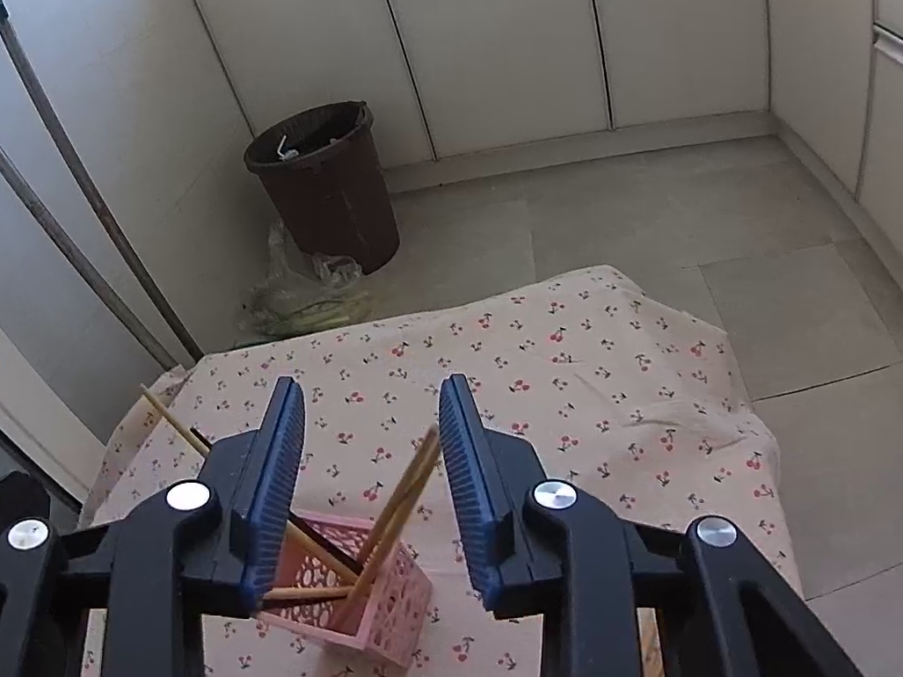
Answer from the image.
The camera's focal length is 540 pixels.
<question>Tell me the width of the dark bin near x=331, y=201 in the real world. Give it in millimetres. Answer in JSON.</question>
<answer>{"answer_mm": 213}</answer>
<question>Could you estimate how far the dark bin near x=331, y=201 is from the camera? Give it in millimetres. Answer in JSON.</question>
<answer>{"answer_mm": 980}</answer>
